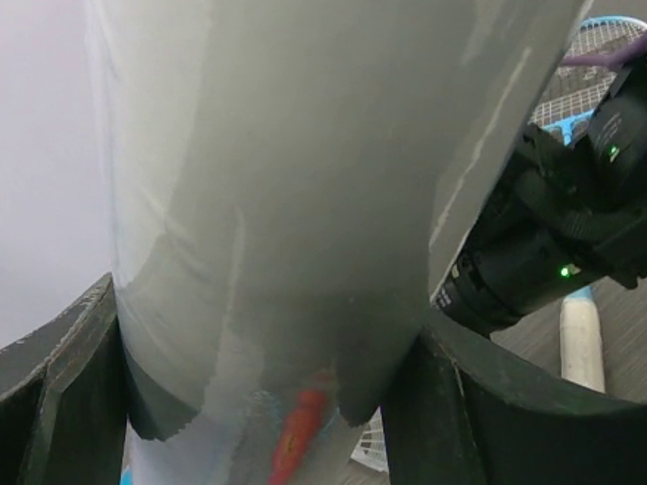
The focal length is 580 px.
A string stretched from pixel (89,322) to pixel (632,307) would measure 16.8 inches.
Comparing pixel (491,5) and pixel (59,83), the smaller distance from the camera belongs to pixel (491,5).
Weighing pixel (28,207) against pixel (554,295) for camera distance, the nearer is pixel (554,295).
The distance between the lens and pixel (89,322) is 4.2 inches.
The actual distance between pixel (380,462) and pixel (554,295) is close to 8.0 inches.
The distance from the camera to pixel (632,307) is 17.3 inches.
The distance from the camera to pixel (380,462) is 17.4 inches.
